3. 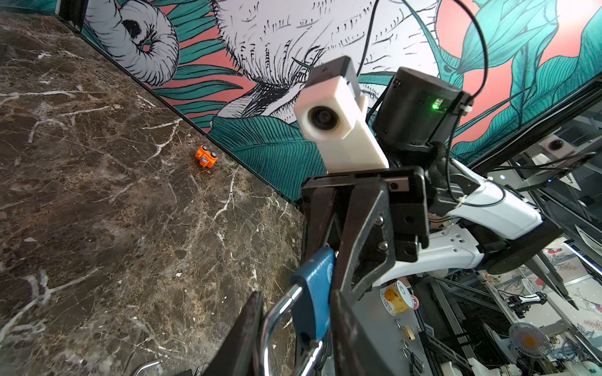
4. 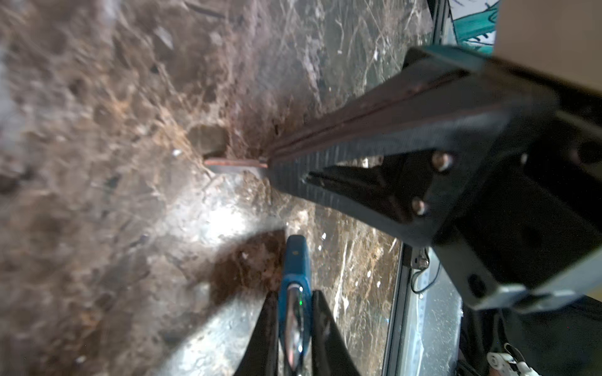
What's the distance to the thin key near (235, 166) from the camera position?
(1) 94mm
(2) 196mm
1
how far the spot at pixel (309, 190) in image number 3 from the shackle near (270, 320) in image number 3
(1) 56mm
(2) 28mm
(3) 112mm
3
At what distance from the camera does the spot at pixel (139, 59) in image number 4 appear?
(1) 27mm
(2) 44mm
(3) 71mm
3
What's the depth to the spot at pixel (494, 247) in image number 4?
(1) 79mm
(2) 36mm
1
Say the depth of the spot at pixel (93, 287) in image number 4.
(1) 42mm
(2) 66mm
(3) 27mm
2
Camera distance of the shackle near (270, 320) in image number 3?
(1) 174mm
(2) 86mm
2
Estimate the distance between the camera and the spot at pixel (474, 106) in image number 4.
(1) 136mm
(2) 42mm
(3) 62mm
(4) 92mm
3
